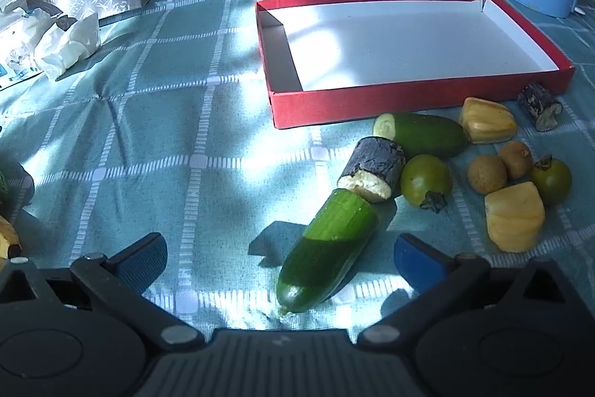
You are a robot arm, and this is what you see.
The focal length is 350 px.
In reality, the cut cucumber at (344, 224) is 3 cm wide.
By my estimate, the cut cucumber at (344, 224) is 18 cm from the camera.
